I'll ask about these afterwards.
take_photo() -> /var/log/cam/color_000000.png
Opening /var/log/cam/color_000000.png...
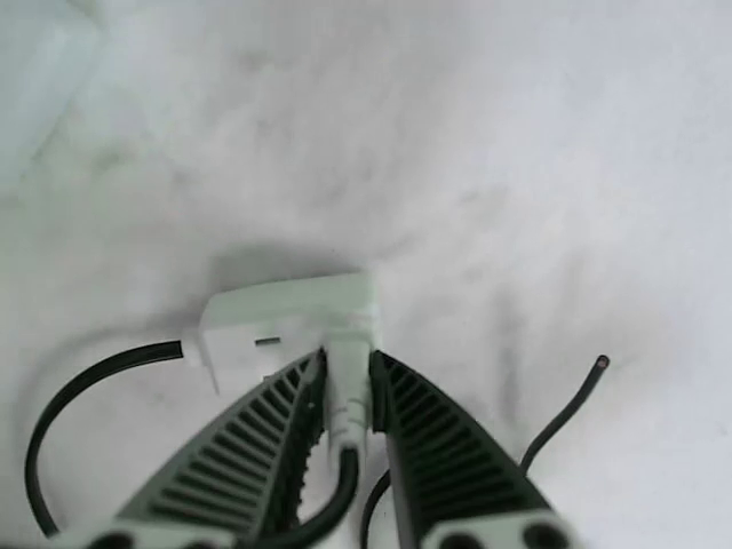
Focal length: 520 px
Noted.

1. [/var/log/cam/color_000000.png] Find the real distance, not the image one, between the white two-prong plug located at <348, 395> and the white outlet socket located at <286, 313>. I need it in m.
~0.04 m.
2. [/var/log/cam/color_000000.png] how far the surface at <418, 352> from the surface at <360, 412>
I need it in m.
~0.06 m.
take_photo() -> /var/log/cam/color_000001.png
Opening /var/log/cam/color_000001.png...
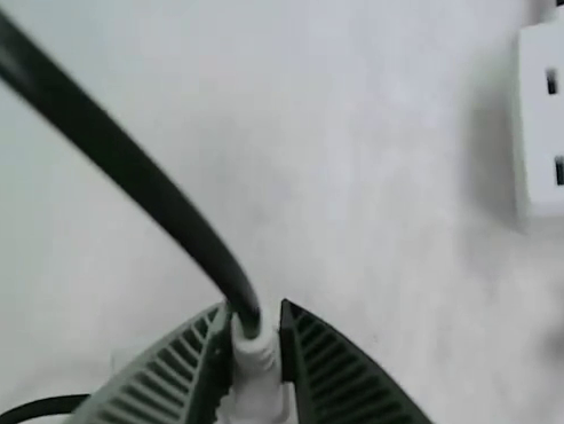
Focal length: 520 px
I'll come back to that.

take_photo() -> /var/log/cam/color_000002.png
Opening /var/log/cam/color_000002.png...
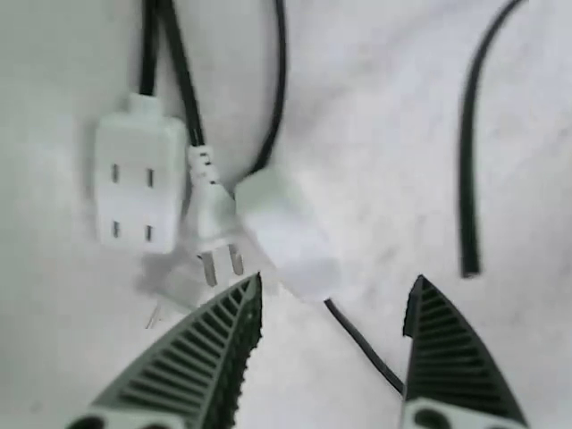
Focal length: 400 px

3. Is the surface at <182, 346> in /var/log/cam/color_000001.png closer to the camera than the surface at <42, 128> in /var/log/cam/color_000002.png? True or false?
True.
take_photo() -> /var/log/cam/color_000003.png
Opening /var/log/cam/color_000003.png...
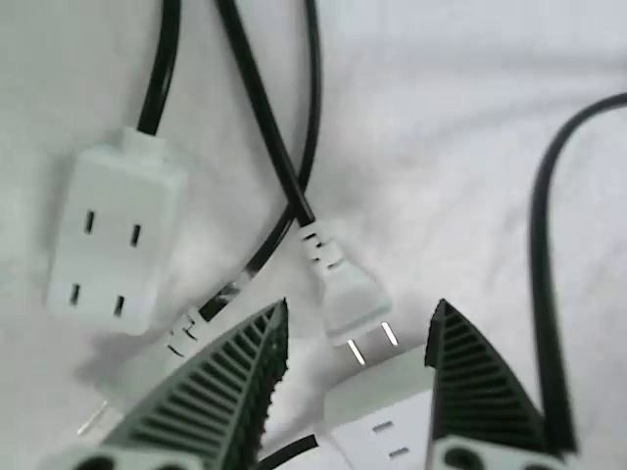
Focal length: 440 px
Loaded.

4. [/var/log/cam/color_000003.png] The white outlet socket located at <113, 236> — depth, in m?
~0.13 m.
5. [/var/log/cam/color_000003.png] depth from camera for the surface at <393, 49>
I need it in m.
~0.13 m.
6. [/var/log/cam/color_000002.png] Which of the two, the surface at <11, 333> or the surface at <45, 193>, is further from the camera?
The surface at <11, 333>.
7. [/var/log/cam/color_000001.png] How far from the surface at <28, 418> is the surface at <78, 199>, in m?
~0.08 m.
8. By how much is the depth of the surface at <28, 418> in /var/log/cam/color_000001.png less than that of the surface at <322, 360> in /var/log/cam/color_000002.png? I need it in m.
0.03 m.
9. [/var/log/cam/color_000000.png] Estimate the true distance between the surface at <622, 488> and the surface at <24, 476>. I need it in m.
~0.22 m.
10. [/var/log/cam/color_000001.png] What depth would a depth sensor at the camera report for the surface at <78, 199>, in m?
~0.20 m.
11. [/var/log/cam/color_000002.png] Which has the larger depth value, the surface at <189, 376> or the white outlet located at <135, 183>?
The white outlet located at <135, 183>.
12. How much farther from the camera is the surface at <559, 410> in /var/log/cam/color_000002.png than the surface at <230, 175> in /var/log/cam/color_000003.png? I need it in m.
0.08 m.
